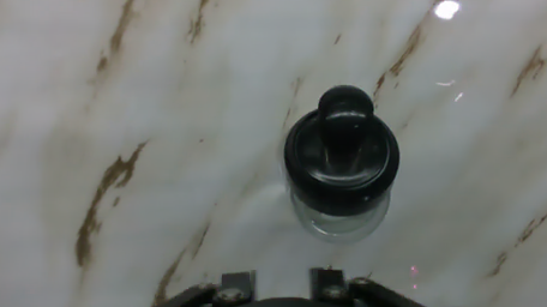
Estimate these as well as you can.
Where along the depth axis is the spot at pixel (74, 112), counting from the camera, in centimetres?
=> ~40.1 centimetres
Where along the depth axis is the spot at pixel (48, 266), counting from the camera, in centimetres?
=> ~43.1 centimetres
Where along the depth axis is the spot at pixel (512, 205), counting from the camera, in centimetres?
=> ~44.1 centimetres
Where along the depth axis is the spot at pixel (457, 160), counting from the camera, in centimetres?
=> ~42.8 centimetres
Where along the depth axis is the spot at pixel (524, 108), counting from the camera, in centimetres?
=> ~42.0 centimetres
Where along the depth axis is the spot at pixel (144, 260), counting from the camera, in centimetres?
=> ~43.4 centimetres
